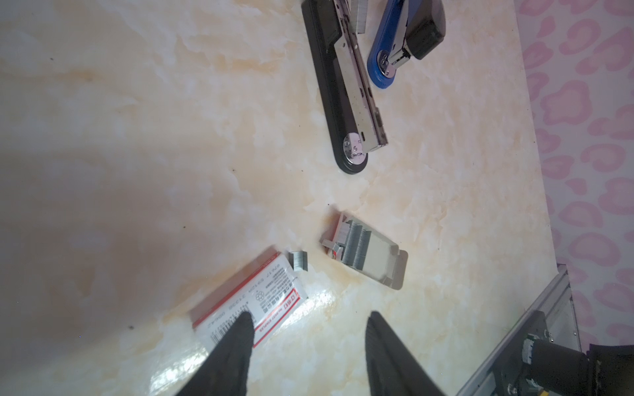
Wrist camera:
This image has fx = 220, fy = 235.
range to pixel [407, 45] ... 20.8 centimetres
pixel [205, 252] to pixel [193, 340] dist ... 5.1 centimetres
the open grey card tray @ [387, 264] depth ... 23.0 centimetres
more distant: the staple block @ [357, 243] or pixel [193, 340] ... the staple block @ [357, 243]
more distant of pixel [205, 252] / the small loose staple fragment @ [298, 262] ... the small loose staple fragment @ [298, 262]
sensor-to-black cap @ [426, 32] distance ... 19.5 centimetres
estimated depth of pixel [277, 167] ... 17.7 centimetres
